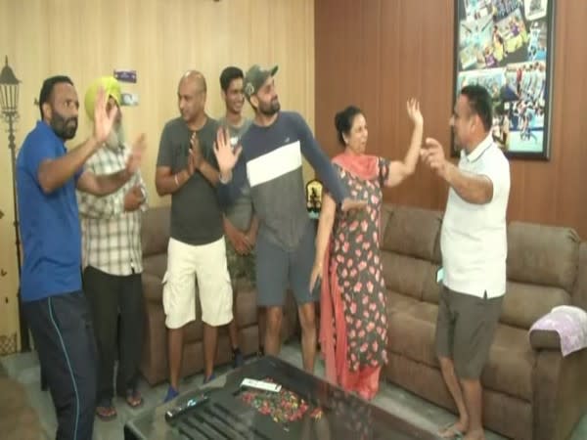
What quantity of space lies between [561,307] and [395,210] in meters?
1.33

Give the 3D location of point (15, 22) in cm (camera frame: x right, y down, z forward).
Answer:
(-169, -120, 323)

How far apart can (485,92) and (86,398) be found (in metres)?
2.00

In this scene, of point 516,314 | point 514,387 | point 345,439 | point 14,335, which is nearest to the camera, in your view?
point 345,439

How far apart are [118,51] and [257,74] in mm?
1583

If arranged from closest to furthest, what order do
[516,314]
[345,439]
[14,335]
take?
[345,439] < [516,314] < [14,335]

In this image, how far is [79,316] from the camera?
2014mm

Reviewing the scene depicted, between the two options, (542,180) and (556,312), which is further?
(542,180)

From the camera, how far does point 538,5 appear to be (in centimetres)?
294

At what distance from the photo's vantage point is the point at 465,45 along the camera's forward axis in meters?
3.33

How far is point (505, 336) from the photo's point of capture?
2.69 metres

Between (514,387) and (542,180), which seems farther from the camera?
(542,180)

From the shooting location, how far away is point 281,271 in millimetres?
2535

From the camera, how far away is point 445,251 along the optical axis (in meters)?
2.37

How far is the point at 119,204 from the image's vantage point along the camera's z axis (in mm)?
2564

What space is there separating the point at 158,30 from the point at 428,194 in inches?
86.6

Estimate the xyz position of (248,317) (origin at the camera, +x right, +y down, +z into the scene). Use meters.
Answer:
(-0.28, 0.60, 3.28)

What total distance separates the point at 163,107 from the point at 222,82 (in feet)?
2.30

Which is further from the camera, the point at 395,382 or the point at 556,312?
the point at 395,382

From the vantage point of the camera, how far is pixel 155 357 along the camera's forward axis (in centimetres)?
293

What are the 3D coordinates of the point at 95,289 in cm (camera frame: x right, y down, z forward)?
(-96, 34, 259)

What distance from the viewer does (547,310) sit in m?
2.71

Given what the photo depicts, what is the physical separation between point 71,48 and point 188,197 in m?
1.52
